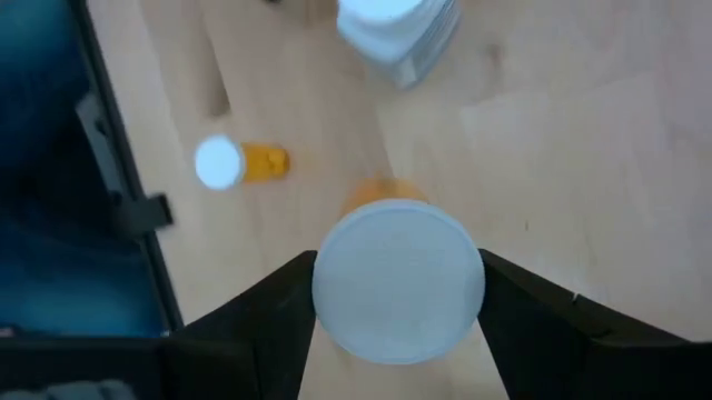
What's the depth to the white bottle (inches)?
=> about 5.4 inches
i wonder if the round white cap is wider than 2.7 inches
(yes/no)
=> no
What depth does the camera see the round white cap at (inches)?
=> about 3.4 inches
